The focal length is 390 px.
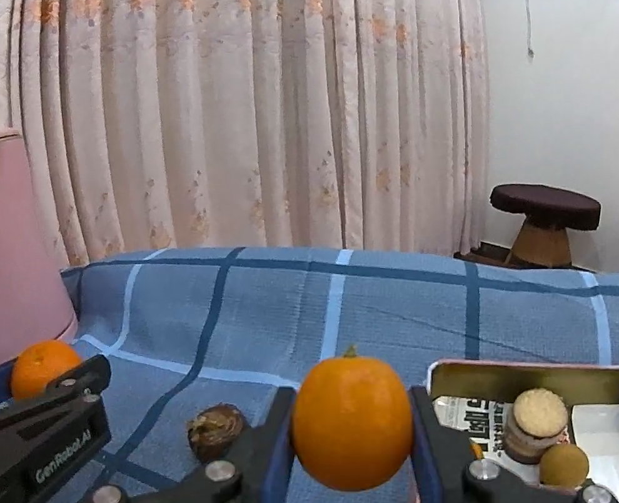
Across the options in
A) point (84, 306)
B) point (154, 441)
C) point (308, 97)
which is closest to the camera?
point (154, 441)

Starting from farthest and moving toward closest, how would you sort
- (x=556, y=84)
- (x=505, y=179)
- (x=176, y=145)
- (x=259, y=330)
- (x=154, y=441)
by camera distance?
(x=505, y=179), (x=556, y=84), (x=176, y=145), (x=259, y=330), (x=154, y=441)

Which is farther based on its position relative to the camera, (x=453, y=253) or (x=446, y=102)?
(x=453, y=253)

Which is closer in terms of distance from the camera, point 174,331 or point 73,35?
point 174,331

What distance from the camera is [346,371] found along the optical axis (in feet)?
0.327

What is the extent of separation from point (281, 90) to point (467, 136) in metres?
1.306

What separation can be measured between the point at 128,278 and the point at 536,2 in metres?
2.617

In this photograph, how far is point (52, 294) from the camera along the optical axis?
0.329m

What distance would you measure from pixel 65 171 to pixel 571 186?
2.507m

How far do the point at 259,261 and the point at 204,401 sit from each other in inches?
5.22

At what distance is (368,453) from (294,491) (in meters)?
0.115

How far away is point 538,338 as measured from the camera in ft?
0.767

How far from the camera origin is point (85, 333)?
34.8 centimetres

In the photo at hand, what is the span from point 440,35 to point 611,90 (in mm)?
1068

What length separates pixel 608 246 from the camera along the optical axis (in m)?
1.860

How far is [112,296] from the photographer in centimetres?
36.2

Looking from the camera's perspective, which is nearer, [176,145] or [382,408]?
[382,408]

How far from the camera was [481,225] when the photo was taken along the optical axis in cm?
237.6

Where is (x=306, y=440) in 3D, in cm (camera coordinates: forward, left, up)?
(9.3, 0.2, -5.0)

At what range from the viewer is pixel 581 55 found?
5.391 ft

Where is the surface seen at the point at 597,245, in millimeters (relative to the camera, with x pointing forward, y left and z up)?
(1917, -1791, 99)

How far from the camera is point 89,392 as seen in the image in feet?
0.489

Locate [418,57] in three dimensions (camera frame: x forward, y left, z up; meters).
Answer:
(1.715, -0.519, 1.003)
